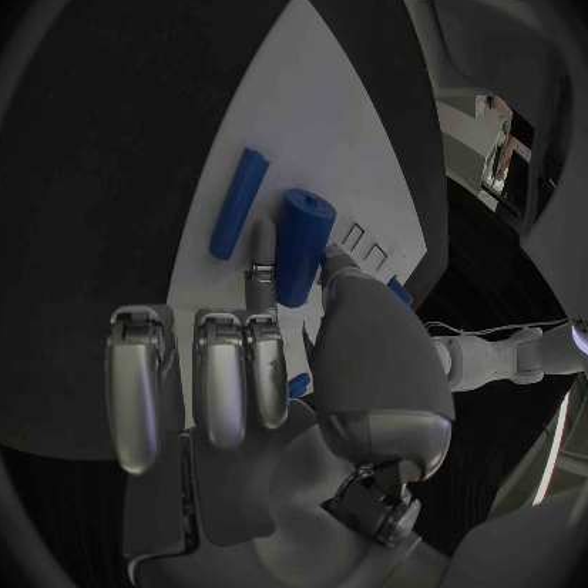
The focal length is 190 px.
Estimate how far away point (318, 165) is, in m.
0.117
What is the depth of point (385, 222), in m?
0.190
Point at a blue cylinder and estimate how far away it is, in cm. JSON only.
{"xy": [306, 221], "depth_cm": 10.3}
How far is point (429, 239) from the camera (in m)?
0.302
